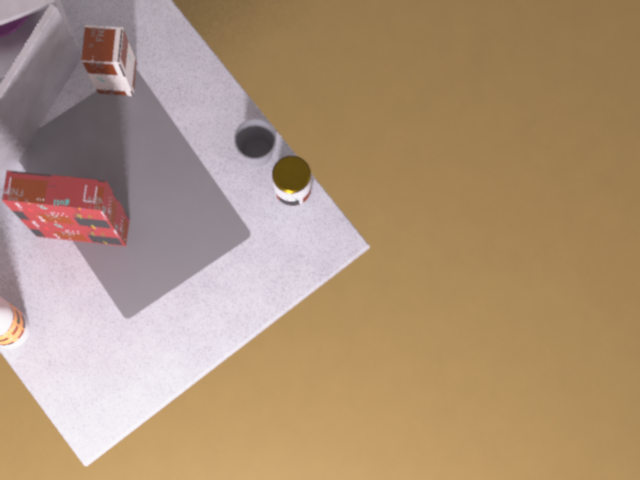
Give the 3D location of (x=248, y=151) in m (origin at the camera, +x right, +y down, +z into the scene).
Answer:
(-0.140, -0.173, 2.837)

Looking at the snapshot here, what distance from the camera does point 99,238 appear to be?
2.753m

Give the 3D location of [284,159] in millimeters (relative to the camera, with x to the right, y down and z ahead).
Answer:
(-67, -151, 2723)

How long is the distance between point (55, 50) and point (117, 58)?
0.134 meters

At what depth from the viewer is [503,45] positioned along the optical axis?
3.638 m

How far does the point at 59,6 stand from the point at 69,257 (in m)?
0.479

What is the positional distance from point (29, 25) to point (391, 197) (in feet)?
3.488

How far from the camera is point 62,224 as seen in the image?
8.723ft

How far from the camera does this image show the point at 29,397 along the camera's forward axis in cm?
346.5

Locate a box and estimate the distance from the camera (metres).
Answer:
[66,207], 2.508 metres

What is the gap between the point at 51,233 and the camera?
9.042 feet

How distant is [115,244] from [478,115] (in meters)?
1.171

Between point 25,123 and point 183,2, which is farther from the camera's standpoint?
point 183,2

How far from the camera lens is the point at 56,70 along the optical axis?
109.42 inches

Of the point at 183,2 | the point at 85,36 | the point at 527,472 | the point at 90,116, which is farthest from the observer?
the point at 183,2

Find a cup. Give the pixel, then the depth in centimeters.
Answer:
(255, 141), 284.1 centimeters

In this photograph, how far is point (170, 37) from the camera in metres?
2.890

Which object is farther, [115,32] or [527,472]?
[527,472]

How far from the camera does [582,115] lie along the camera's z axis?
11.810ft
